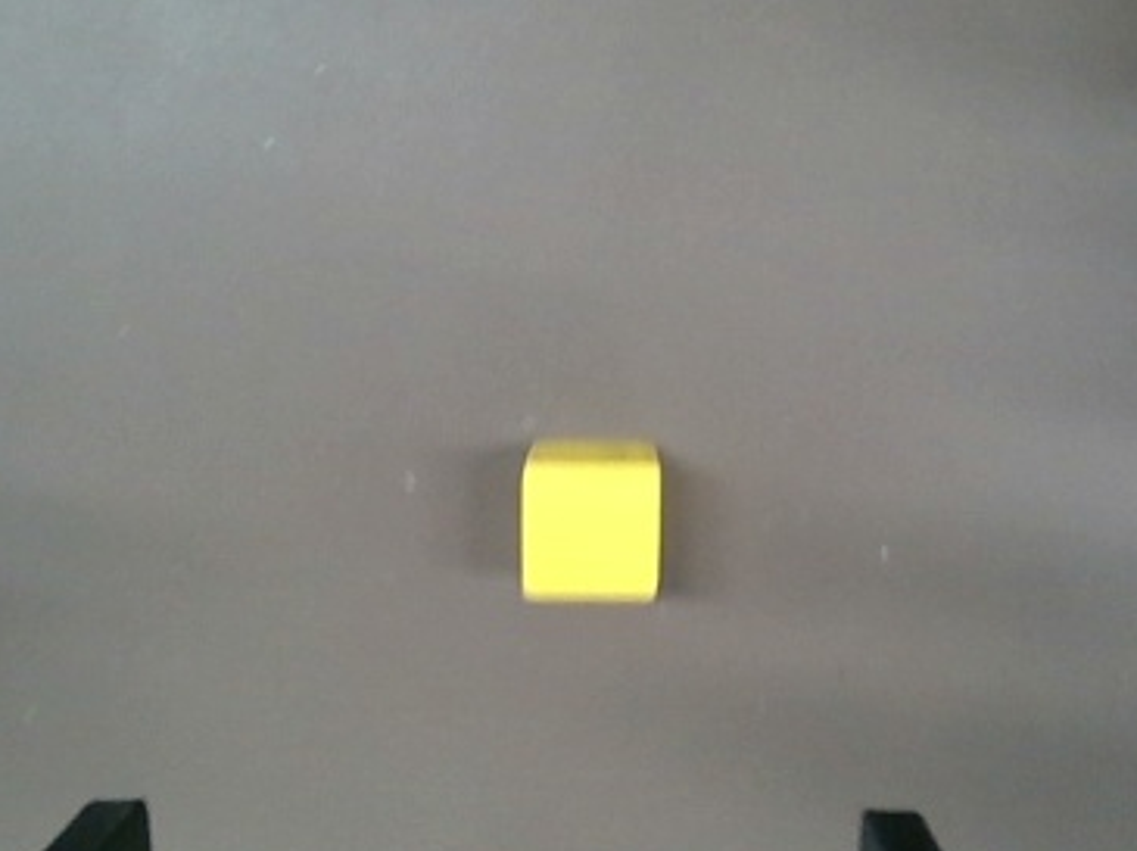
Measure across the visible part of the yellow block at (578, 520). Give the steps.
True span ≈ 4.9 cm
Opposite edges: (521, 520), (658, 520)
Span in the image = 658 - 521 = 137 px
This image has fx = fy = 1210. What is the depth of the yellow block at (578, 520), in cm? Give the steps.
Depth = focal length · true span / span in the image = 1210 · 4.9 / 137 = 43.3 cm
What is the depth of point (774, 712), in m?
0.49
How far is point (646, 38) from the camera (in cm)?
45.9
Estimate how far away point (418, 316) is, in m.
0.48
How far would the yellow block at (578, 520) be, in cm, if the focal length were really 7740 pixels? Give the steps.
Depth = focal length · true span / span in the image = 7740 · 4.9 / 137 = 276.8 cm
